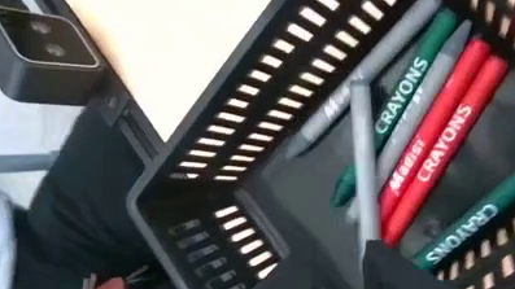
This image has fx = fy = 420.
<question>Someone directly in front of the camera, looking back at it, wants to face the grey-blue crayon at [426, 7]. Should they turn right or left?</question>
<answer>left</answer>
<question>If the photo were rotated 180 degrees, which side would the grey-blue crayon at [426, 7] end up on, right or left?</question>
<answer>left</answer>
